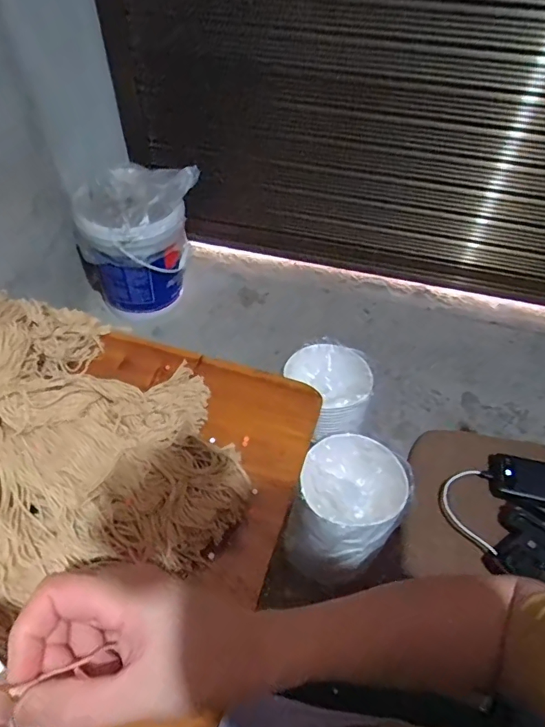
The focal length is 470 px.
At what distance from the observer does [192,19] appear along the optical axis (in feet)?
4.373

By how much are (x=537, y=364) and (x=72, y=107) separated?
1.623m

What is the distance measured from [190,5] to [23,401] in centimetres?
138.4

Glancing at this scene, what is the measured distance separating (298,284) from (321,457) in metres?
1.104

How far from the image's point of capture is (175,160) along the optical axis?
69.97 inches

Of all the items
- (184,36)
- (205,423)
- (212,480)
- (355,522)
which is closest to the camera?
(212,480)

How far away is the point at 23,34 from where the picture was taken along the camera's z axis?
115.5 centimetres

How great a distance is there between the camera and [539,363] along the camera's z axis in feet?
4.867

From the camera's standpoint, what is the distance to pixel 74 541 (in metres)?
0.364

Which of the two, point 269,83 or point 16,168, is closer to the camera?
point 16,168

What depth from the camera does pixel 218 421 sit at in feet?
1.554

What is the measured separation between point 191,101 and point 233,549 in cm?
160.8

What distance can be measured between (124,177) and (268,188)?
0.543 m

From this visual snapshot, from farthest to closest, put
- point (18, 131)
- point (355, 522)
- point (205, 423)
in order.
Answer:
point (18, 131), point (355, 522), point (205, 423)

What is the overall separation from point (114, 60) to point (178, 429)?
1.587 meters

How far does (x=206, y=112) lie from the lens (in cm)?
159.3

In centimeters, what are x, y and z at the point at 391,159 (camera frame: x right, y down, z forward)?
(37.2, -63.9, 146.4)

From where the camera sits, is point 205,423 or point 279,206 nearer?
point 205,423

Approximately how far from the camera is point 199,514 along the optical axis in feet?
1.210

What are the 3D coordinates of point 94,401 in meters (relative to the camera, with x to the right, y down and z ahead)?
(-0.164, 0.035, 0.431)

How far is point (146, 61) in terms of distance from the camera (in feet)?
4.840

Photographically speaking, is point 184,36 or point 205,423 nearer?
point 205,423

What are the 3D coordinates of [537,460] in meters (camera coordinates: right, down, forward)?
(0.436, 0.159, 0.770)
